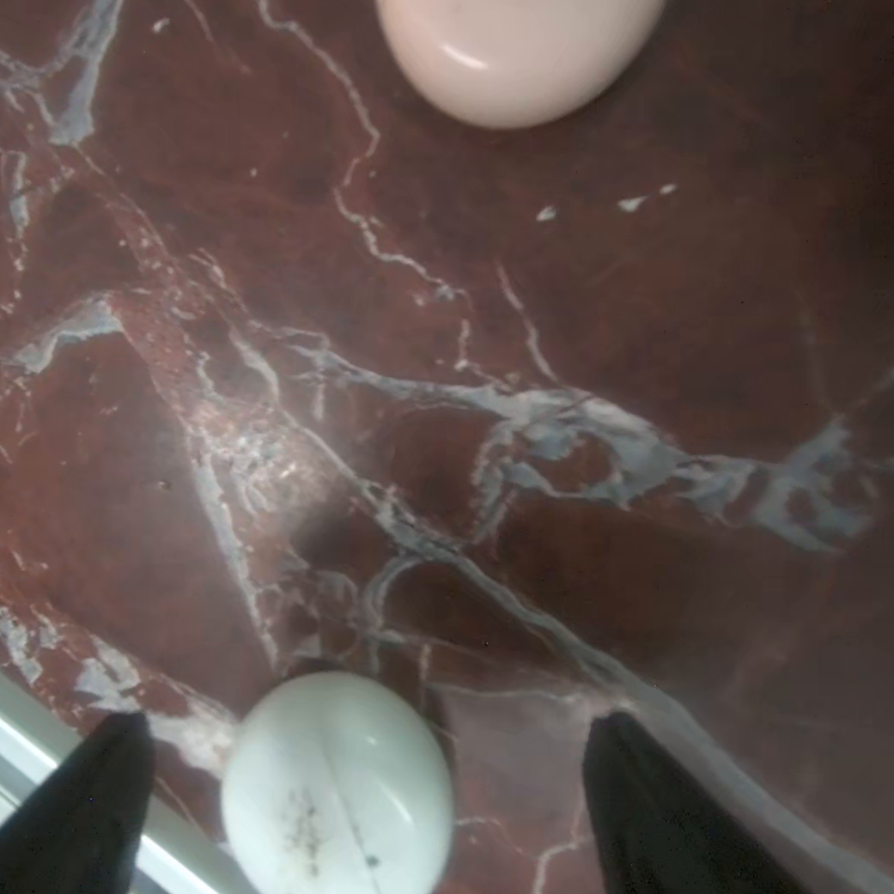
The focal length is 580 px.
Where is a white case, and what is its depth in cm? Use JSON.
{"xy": [338, 800], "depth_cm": 11.4}
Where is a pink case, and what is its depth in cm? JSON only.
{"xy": [526, 11], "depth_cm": 9.2}
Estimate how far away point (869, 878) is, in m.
0.115
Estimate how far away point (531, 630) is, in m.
0.123
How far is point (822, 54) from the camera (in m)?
0.101
